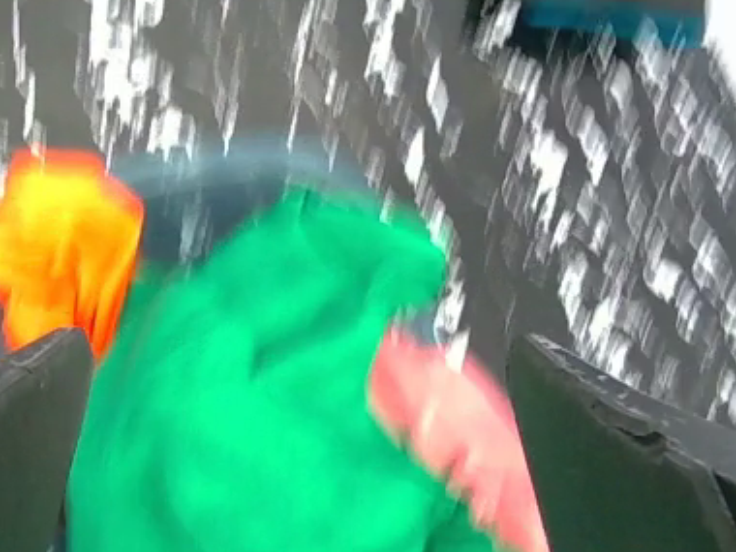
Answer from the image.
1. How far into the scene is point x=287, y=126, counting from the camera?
54.0 centimeters
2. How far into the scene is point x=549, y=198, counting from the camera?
61.1 centimeters
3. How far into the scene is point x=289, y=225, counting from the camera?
43.4 centimeters
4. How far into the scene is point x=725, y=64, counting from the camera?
74.4 centimeters
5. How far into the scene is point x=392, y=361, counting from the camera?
43.3 centimeters
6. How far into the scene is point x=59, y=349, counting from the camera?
13.4 centimeters
